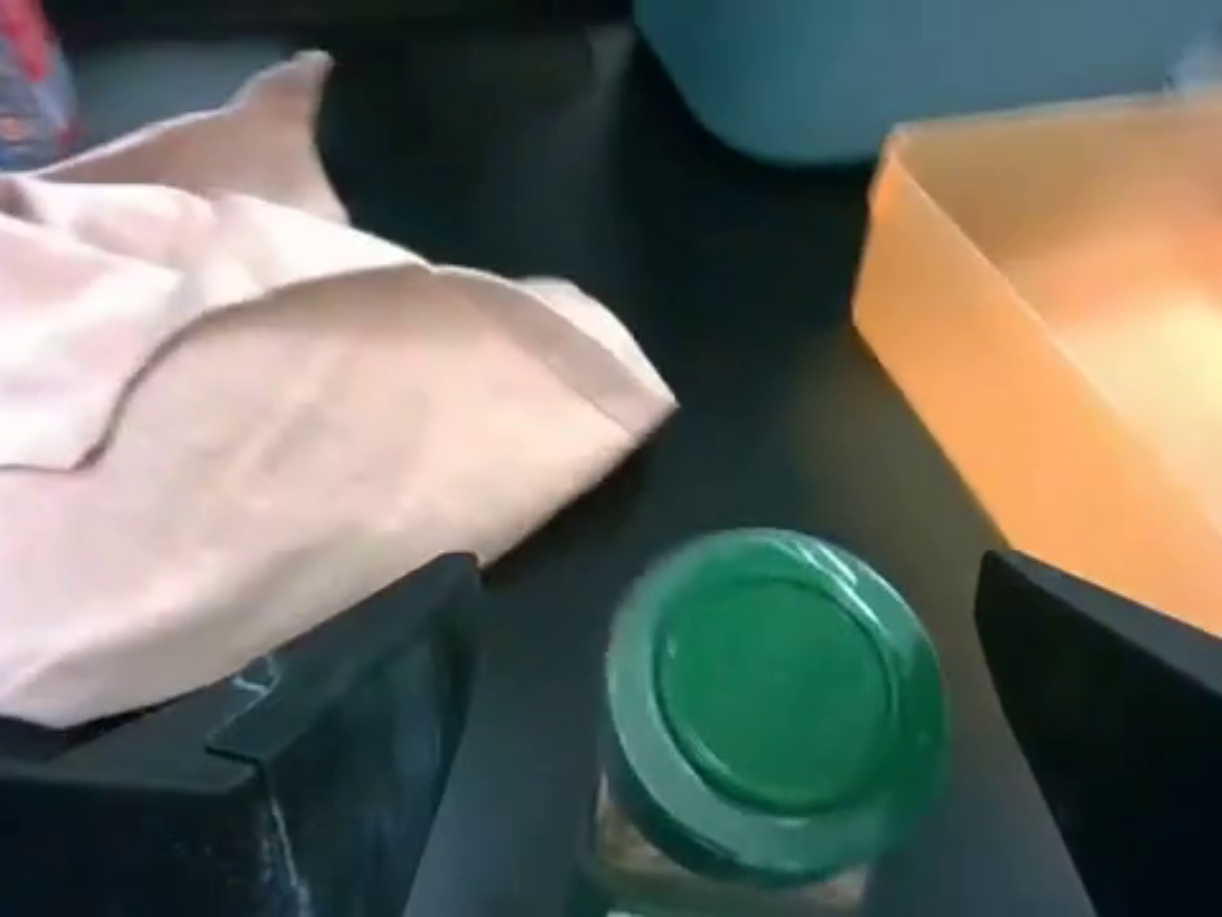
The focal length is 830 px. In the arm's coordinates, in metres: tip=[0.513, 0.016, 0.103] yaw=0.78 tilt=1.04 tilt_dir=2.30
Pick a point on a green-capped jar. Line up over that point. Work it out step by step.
Green-capped jar: at (775, 701)
Spot straight below the gripper: (748, 595)
Error right in the image: about 0.003 m
Error up in the image: about -0.014 m
Image right, in the arm's axes = (cos(yaw), sin(yaw)) = (cos(0.78), sin(0.78)) = (0.711, 0.703)
Image up, in the arm's axes = (-sin(yaw), cos(yaw)) = (-0.703, 0.711)
Move = error right * image right + error up * image up = 0.003 * (0.711, 0.703) + (-0.014) * (-0.703, 0.711) = (0.012, -0.008) m
New position = tip + move = (0.513, 0.016) + (0.012, -0.008) = (0.525, 0.008) m
Distance to move = sqrt(0.012^2 + (-0.008)^2) = 0.014 m
Lined up to begin with (within 0.02 m)? 0.014 < 0.02, so yes
